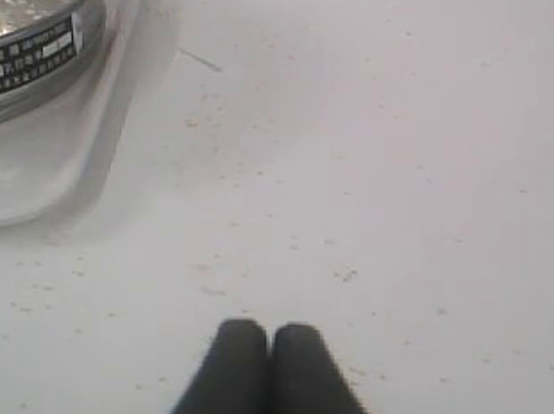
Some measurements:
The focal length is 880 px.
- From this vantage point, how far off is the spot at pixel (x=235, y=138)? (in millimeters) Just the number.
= 432
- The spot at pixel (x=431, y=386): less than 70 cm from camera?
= yes
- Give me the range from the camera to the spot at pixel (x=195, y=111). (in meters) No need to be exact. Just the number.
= 0.45
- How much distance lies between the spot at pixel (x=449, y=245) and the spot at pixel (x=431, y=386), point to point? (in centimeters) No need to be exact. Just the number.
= 7
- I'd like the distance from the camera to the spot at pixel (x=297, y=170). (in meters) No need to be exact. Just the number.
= 0.41
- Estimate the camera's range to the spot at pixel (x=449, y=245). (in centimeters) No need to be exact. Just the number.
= 37
